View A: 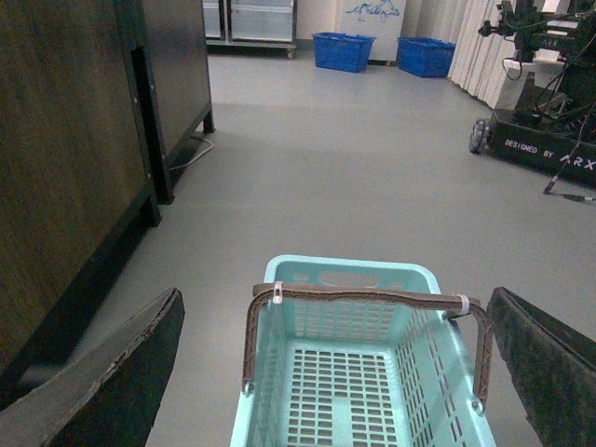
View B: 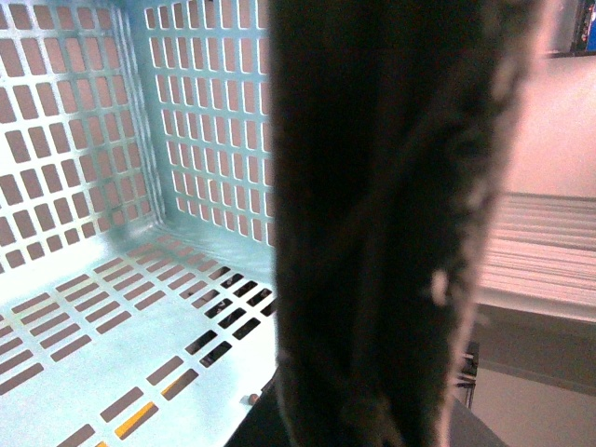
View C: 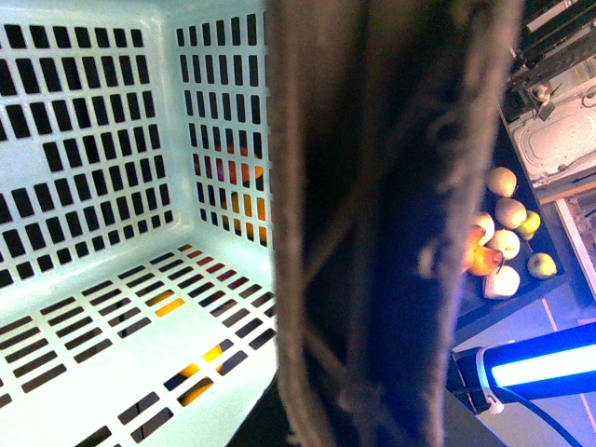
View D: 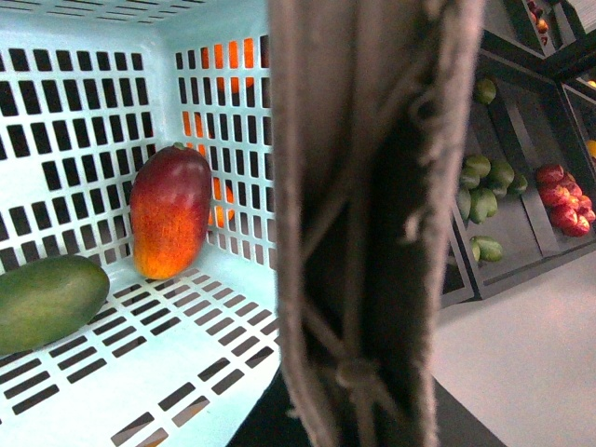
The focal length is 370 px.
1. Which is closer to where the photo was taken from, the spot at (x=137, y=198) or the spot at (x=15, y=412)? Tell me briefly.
That would be the spot at (x=15, y=412).
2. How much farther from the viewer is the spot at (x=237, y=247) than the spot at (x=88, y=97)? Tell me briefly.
Just about 6.7 centimeters.
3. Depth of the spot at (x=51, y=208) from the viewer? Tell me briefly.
It's 27.0 centimeters away.
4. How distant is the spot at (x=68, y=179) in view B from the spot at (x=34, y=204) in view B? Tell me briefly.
Somewhere around 3.0 centimeters.
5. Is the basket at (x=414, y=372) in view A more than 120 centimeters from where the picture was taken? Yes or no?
no
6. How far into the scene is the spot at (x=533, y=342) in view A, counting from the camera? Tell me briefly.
Roughly 8.4 centimeters from the viewpoint.
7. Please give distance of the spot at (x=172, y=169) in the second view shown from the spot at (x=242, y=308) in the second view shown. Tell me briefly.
~14.8 centimeters
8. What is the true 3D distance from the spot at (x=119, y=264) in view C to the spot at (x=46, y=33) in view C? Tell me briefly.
Just about 17.5 centimeters.
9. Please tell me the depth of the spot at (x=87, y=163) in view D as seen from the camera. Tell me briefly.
The spot at (x=87, y=163) in view D sits about 28.1 centimeters away.
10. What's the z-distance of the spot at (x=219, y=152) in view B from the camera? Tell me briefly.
Roughly 30.1 centimeters.
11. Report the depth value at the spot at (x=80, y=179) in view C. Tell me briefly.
About 27.7 centimeters from the camera.
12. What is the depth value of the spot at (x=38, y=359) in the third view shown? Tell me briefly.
The camera is 23.7 centimeters from the spot at (x=38, y=359) in the third view shown.
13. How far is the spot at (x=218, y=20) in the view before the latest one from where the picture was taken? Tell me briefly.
25.0 centimeters from the camera.
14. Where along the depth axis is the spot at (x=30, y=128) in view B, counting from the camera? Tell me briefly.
25.8 centimeters from the camera.
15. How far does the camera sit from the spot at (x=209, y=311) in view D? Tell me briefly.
Looks like 28.3 centimeters.
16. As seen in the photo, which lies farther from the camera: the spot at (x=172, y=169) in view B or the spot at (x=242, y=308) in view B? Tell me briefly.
The spot at (x=172, y=169) in view B is the more distant one.
